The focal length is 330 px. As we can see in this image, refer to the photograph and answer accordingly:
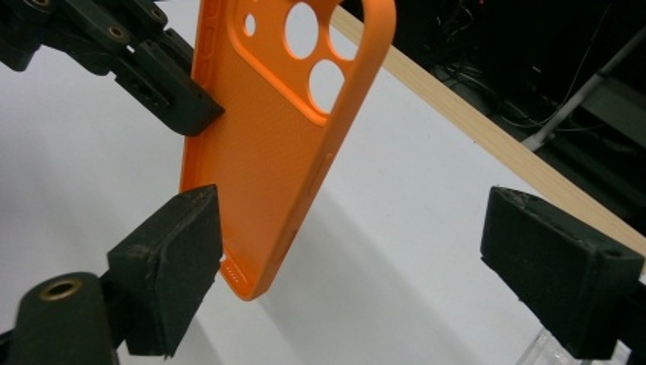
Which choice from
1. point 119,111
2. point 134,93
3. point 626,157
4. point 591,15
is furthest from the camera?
point 626,157

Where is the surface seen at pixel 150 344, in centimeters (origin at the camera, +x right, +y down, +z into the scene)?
(-3.3, 3.2, 6.4)

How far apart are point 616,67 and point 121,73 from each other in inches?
65.48

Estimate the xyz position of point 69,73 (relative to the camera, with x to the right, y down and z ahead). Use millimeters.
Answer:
(-253, -108, 329)

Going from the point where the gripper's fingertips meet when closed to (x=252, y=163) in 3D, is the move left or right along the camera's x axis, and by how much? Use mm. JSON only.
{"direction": "left", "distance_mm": 39}

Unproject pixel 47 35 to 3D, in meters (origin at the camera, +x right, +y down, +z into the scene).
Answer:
(-0.091, -0.049, 0.109)

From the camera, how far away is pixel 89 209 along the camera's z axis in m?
0.246

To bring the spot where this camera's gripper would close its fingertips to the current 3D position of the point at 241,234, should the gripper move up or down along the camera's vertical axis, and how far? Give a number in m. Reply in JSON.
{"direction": "down", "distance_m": 0.020}

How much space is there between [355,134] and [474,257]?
6.66 inches

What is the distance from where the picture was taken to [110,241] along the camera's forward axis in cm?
23.4

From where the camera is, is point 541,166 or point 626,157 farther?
point 626,157

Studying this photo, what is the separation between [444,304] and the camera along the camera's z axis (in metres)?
0.257

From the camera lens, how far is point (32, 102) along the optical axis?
29.7 cm

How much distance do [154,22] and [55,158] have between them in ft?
0.642

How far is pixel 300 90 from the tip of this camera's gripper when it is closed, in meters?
0.042

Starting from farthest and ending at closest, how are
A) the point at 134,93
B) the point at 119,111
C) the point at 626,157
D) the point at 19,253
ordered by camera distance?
the point at 626,157
the point at 119,111
the point at 19,253
the point at 134,93

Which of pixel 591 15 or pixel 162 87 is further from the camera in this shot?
pixel 591 15

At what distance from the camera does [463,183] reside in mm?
348

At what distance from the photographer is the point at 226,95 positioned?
0.142 metres

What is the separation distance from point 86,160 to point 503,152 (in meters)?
0.460

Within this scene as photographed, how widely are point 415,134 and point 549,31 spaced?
62.52 inches

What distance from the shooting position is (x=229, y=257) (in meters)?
0.179

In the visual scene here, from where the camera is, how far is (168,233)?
6.6 cm

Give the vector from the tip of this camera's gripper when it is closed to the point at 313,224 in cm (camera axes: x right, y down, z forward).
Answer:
(-1.7, 2.9, 16.6)

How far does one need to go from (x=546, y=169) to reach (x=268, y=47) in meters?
0.436

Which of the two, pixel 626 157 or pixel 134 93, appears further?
pixel 626 157

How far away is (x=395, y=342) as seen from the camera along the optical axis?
0.758ft
